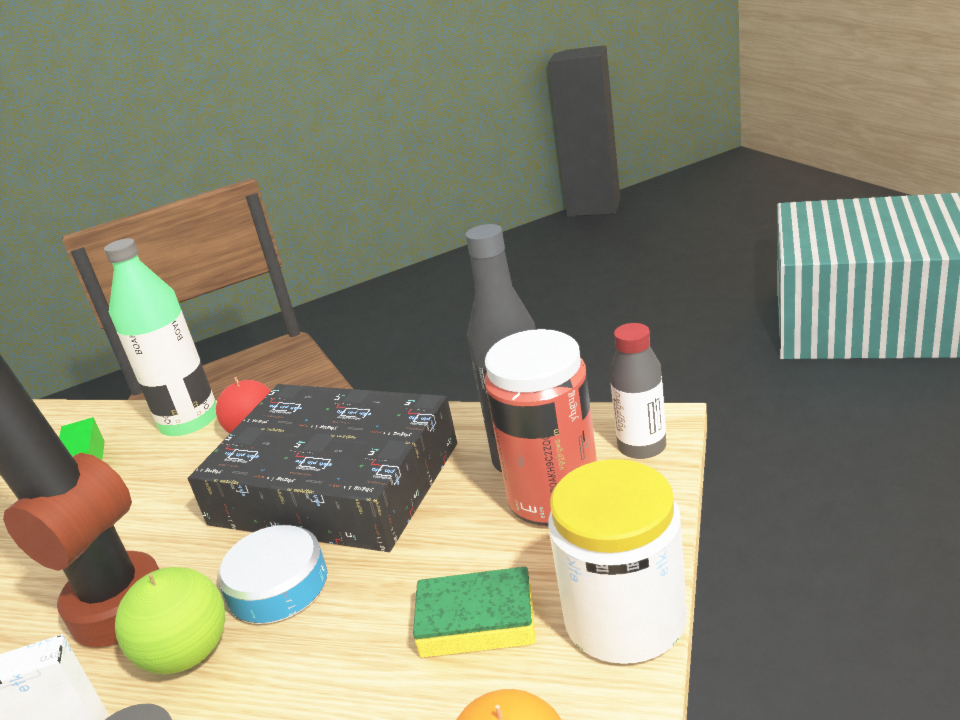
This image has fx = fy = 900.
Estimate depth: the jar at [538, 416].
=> 69.7 cm.
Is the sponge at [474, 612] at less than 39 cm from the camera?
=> No.
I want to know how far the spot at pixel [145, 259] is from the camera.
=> 195.1 cm.
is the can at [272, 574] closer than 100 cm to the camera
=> Yes.
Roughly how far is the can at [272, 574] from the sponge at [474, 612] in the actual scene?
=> 17.2 cm.
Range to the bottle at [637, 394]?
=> 78.4 cm.
